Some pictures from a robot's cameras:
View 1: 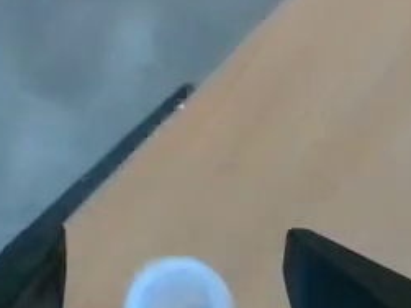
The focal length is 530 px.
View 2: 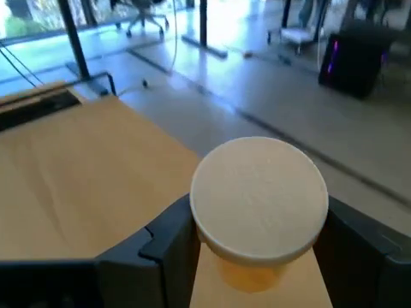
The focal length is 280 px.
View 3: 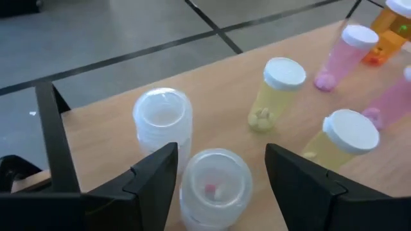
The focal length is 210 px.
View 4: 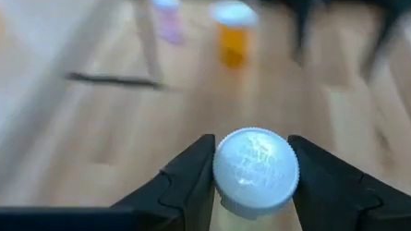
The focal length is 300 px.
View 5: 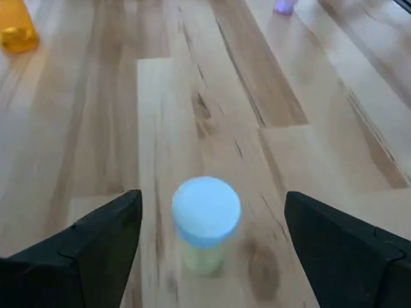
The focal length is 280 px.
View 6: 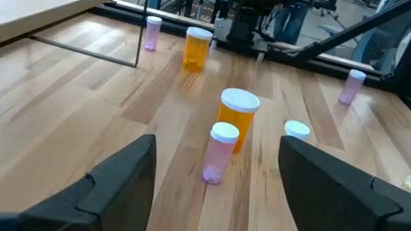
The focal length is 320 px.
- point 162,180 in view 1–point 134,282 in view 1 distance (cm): 4.6
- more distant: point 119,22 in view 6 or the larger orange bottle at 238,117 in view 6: point 119,22 in view 6
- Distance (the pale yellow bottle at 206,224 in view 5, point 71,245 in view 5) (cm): 5.1
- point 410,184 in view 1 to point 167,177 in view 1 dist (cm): 10.3
